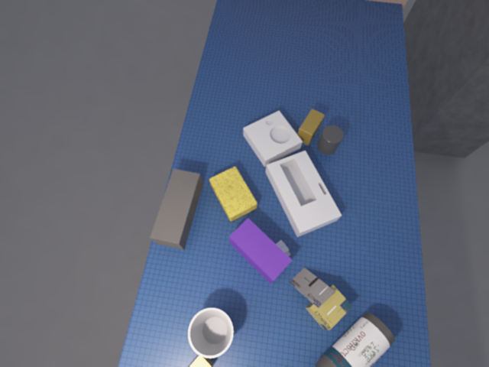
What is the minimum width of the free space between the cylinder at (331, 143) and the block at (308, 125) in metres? 0.017
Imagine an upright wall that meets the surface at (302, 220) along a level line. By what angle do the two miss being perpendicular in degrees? 0
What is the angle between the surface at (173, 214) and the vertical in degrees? 90
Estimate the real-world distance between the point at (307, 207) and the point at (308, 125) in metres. 0.209
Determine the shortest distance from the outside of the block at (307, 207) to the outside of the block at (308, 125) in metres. 0.040
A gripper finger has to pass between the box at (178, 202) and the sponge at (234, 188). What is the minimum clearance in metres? 0.019
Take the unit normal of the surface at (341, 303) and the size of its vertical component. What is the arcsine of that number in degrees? 90
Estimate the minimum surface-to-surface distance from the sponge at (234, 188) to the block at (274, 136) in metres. 0.070
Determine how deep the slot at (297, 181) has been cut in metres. 0.034
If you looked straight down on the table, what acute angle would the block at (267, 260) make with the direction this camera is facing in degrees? 46
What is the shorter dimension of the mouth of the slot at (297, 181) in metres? 0.040
